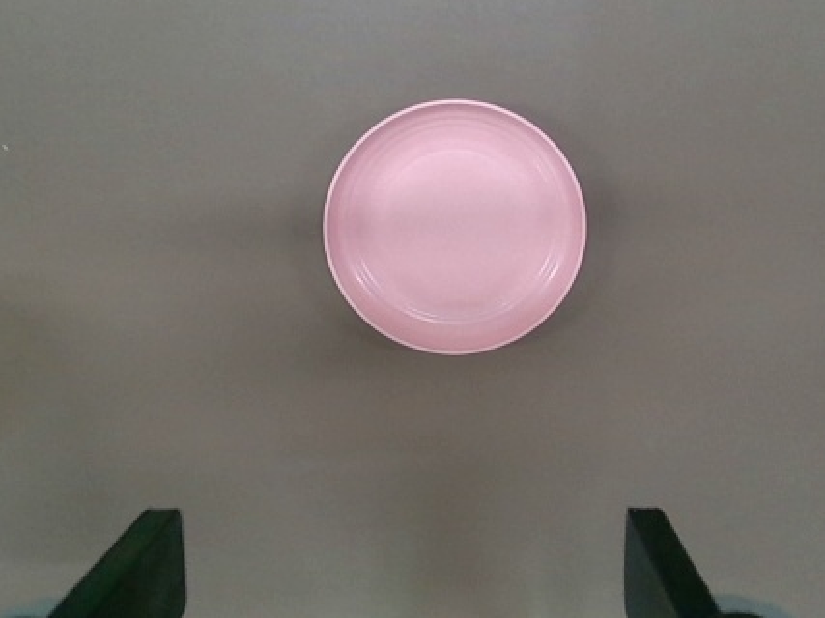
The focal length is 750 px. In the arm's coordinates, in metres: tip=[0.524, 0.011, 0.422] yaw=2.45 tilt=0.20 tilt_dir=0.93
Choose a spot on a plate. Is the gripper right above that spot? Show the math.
Plate: at (455, 213)
Spot straight below the gripper: (434, 164)
Error right in the picture ≈ 0.015 m
Error up in the picture ≈ -0.040 m
Picture right, in the arm's axes = (cos(yaw), sin(yaw)) = (cos(2.45), sin(2.45)) = (-0.770, 0.638)
Picture up, in the arm's axes = (-sin(yaw), cos(yaw)) = (-0.638, -0.770)
Move = error right · picture right + error up · picture up = 0.015 · (-0.770, 0.638) + (-0.040) · (-0.638, -0.770) = (0.014, 0.040) m
New position = tip + move = (0.524, 0.011) + (0.014, 0.040) = (0.538, 0.051) m
Distance to move = √(0.014² + 0.040²) = 0.042 m
Lined up (within 0.02 m)? 0.042 ≥ 0.02, so no
